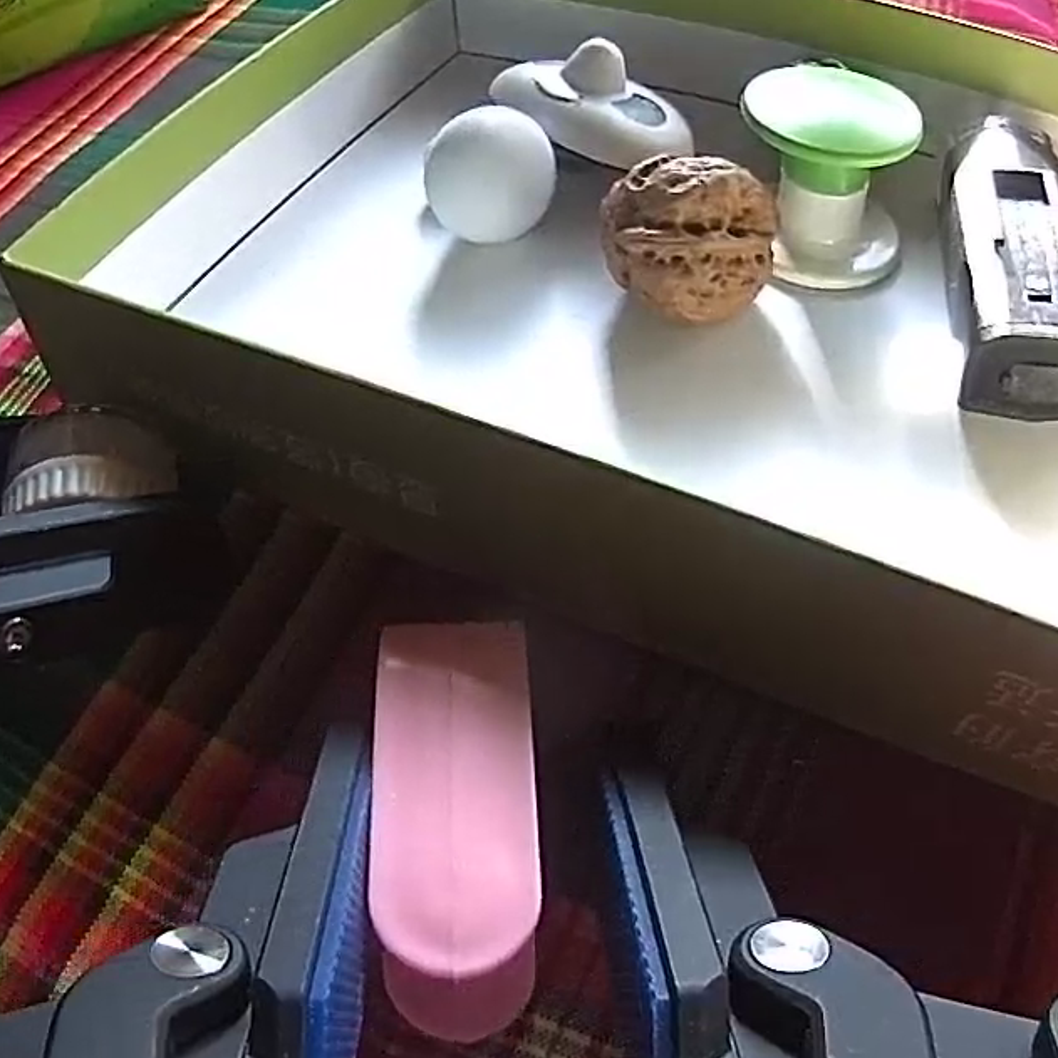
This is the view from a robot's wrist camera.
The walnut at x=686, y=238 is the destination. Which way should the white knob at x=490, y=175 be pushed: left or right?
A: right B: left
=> A
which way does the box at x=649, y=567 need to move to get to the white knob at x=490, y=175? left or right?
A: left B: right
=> A
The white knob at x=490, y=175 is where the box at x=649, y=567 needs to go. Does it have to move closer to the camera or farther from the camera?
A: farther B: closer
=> A
